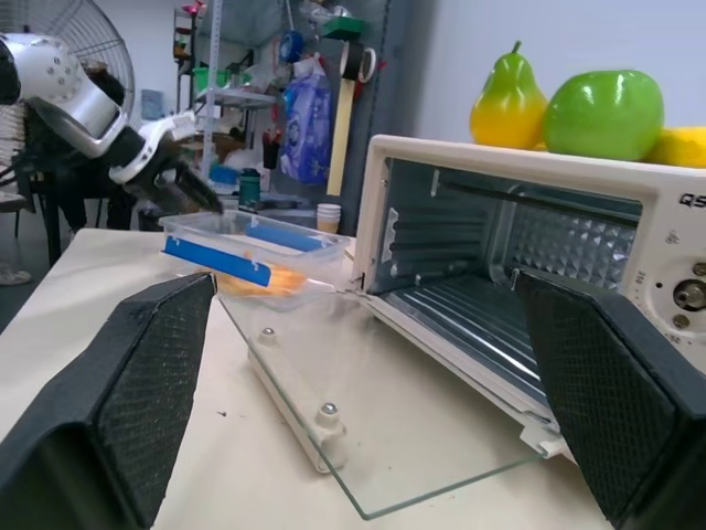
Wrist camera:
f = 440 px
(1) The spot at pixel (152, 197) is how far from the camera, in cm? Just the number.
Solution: 51.5
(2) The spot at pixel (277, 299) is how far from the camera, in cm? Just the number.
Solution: 48.2
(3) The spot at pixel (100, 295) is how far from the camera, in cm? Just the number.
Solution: 46.2
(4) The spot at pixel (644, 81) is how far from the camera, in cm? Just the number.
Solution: 32.2
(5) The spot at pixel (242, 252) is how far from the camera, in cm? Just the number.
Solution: 44.0
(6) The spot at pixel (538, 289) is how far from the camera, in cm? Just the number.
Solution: 9.1
